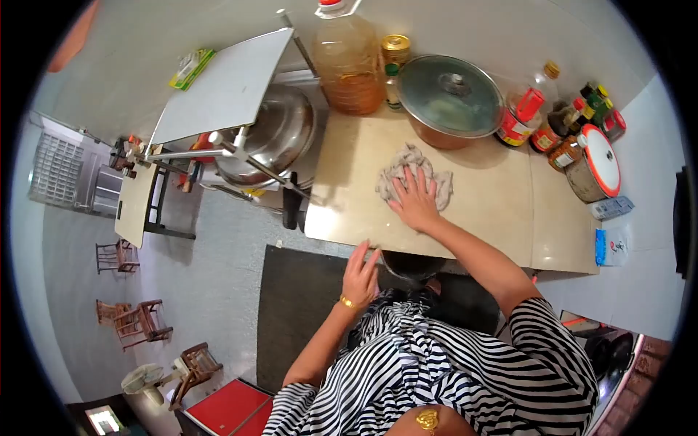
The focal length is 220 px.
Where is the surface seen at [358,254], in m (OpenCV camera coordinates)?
(0.015, 0.068, 0.458)

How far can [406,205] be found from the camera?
48.1cm

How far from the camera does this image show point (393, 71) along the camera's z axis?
422 millimetres

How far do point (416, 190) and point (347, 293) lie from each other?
0.903ft

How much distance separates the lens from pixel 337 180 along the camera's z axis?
21.87 inches

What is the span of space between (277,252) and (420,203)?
1.100 m

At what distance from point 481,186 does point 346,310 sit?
420mm

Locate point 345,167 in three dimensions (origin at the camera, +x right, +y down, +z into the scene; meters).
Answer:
(-0.014, -0.139, 0.555)

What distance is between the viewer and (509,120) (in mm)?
394

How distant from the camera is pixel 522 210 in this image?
1.445ft

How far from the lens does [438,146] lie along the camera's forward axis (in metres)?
0.497

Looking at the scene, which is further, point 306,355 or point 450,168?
point 450,168

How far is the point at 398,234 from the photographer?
506mm

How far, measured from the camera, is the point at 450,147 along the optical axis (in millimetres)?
472

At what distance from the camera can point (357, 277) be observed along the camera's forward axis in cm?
43.8

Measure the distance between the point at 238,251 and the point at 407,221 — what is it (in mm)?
1313

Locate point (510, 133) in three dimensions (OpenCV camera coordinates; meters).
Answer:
(0.401, -0.223, 0.421)

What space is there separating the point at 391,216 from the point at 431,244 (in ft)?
0.373

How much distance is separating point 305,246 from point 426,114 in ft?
3.348
